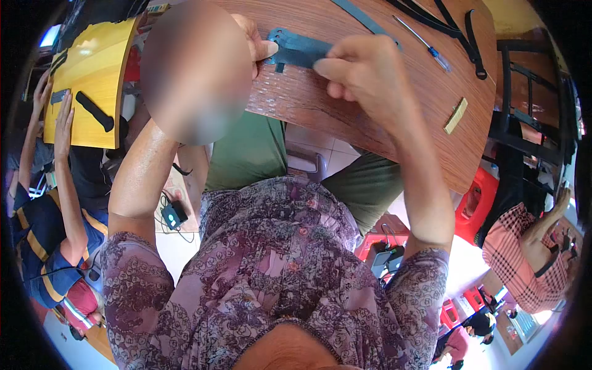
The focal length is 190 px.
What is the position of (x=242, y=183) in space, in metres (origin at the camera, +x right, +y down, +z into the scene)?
(-0.107, 0.001, 0.342)

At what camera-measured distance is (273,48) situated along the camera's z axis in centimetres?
17.8

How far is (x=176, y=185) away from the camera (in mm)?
542

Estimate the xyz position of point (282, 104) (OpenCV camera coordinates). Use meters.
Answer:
(-0.021, -0.095, 0.216)

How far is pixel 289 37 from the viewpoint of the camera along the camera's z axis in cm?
18.2

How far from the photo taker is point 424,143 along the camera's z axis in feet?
0.44

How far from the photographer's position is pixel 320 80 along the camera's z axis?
0.683 ft

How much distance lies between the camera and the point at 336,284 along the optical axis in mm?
200

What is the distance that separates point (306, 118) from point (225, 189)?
213 millimetres

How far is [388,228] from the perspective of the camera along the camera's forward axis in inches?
21.42

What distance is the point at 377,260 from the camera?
0.52 meters

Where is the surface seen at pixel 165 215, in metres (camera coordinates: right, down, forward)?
(-0.458, 0.113, 0.524)

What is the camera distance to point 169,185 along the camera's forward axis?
1.775ft
